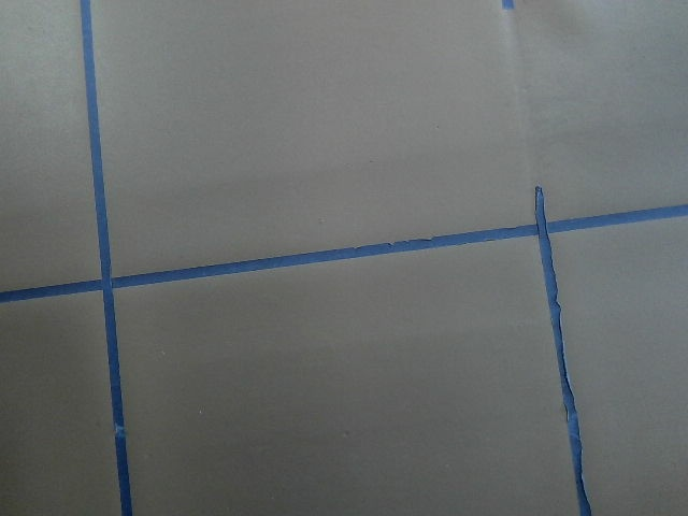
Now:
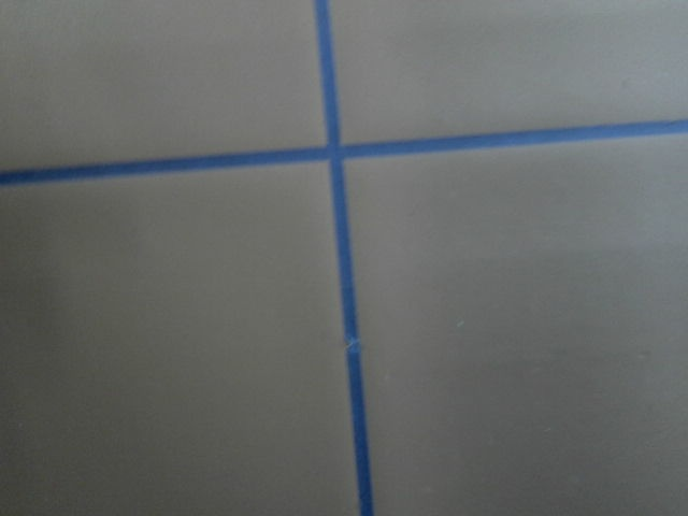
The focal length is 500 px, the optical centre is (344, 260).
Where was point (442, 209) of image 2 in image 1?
[185, 322]
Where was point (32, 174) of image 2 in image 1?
out of view
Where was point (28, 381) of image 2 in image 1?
out of view
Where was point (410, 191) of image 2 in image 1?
[161, 310]
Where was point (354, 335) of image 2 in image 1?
[120, 424]
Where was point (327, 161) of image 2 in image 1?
[101, 290]
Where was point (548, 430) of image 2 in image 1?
[274, 500]
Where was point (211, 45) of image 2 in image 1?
[22, 212]
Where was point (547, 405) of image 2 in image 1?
[272, 479]
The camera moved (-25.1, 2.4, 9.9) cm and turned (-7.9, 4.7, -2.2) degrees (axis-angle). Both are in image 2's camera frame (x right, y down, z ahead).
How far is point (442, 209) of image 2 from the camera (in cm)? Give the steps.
Same point in image 1: (185, 322)
Lens distortion: small
Without the rotation = (185, 322) rotated by (7.9, -4.7, 2.2) degrees = (139, 246)
Parallax in x = 139 - 442 = -303 px
Pixels from centre = 139 - 344 = -205 px
Depth = (focal length * move right - pixels from centre * move ahead) / parallax = (500 * (-25.1) - (-205) * 9.9) / (-303) = (-12550 - (-2029.5)) / (-303) = -10520.5 / (-303) = 34.7 cm
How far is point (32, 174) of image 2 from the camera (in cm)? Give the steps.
Same point in image 1: out of view, so can't triangulate
Depth by eye: about 34.2 cm
